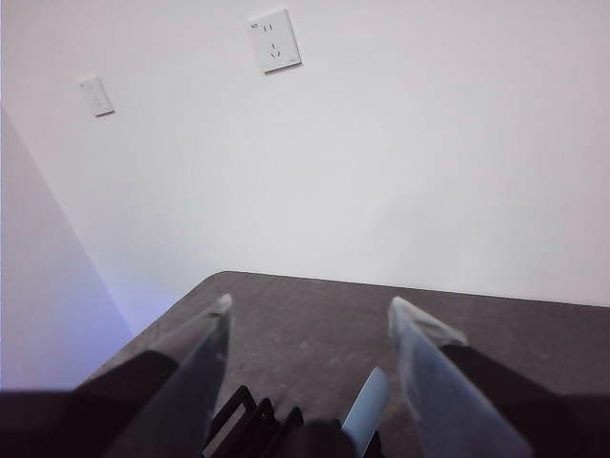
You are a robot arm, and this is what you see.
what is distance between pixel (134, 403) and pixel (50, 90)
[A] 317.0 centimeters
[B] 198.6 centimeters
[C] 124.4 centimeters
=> C
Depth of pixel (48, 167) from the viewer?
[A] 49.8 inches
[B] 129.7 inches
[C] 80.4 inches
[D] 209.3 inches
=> A
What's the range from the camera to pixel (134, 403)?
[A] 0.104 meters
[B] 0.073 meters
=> B
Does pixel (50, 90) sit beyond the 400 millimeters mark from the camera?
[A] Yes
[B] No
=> A
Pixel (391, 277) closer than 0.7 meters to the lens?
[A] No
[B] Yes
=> A
